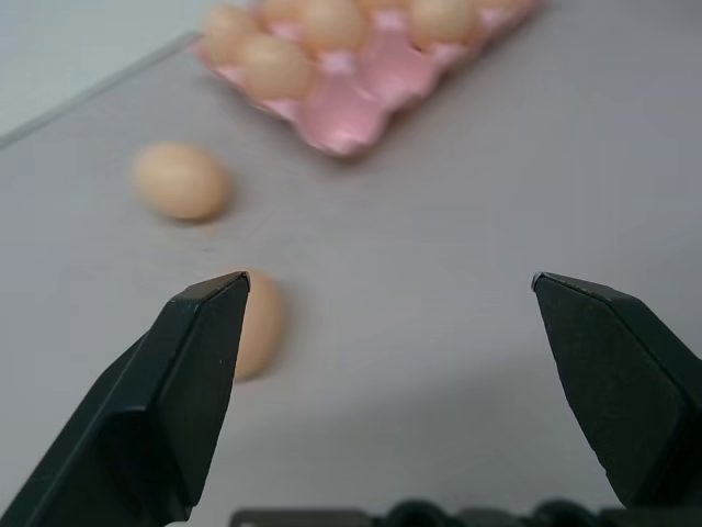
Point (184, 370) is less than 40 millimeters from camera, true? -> No
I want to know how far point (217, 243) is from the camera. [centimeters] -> 22.3 centimeters
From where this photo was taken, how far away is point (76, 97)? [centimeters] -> 28.7 centimeters
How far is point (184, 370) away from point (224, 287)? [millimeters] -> 24 millimeters
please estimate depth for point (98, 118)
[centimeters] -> 27.6 centimeters
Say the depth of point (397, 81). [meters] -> 0.255 meters
